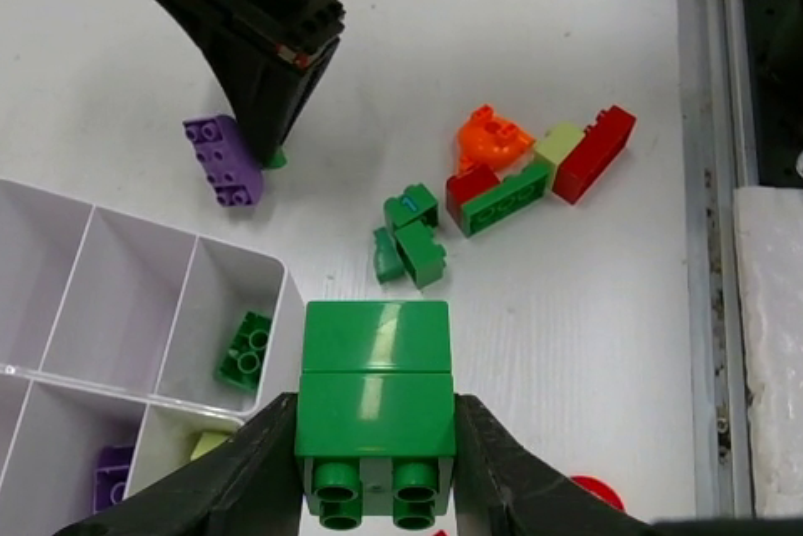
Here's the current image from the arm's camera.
Input: Is the claim 'the green brick seen at (350, 335) is nearer the camera than the green lego seen at (238, 369)' true?
(a) yes
(b) no
Output: a
Input: Moving straight at a fixed speed, which of the green brick seen at (350, 335) or the green lego seen at (238, 369) would take the camera fewer seconds to touch?
(a) the green brick
(b) the green lego
Output: a
Input: After spinning the image a full circle, would the green lego seen at (238, 369) lie left or right of centre?
(a) left
(b) right
Output: a
